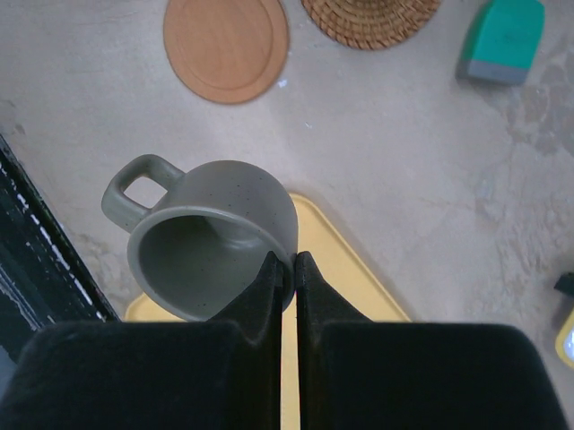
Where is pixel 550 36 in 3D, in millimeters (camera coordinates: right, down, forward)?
(184, -131, 249)

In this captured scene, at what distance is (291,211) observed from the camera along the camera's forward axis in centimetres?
15.5

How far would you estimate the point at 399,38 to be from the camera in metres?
0.249

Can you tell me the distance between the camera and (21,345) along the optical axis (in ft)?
1.143

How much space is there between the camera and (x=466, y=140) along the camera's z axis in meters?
0.275

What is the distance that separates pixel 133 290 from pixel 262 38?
25.0 centimetres

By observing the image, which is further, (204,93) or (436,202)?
(436,202)

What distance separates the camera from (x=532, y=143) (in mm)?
274

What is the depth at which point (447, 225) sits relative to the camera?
11.81 inches

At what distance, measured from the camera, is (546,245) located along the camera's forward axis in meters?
0.303

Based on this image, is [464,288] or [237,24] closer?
[237,24]

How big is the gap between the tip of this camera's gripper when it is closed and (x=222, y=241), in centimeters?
4.6

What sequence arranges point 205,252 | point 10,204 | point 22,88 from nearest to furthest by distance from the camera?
point 205,252
point 22,88
point 10,204

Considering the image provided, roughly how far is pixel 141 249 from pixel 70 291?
0.254m

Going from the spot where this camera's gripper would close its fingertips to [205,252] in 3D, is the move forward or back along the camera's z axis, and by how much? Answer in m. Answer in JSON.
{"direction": "forward", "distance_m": 0.024}

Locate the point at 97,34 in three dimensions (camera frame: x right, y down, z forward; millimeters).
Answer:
(-145, -137, 258)

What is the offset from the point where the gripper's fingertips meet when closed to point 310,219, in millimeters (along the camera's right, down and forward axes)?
(16, -16, 150)

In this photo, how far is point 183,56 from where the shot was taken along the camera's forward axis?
25.6 centimetres

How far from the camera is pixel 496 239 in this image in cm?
30.3

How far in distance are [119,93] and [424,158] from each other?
245 millimetres

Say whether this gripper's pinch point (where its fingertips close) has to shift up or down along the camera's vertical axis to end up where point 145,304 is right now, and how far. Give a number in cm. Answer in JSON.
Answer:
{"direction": "down", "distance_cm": 6.5}

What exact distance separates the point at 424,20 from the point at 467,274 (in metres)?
0.213

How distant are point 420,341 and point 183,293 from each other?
0.141m

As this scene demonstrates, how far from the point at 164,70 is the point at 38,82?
102 millimetres

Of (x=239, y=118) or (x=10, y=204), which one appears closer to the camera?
(x=239, y=118)

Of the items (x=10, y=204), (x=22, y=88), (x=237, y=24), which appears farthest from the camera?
(x=10, y=204)

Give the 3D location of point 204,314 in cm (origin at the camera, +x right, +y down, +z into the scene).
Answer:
(-3.9, 4.2, 15.6)
